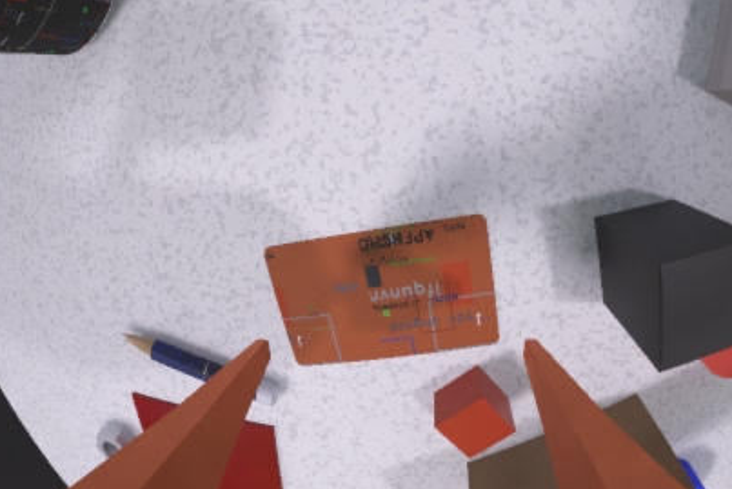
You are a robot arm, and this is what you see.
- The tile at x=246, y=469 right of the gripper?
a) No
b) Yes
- a
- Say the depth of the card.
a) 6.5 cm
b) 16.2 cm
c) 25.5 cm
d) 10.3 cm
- b
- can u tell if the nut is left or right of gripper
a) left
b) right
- a
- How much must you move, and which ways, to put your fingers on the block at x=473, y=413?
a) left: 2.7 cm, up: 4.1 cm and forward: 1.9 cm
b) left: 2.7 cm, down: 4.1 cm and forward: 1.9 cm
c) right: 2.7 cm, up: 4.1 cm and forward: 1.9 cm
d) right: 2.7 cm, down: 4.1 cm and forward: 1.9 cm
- d
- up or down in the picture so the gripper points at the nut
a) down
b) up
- a
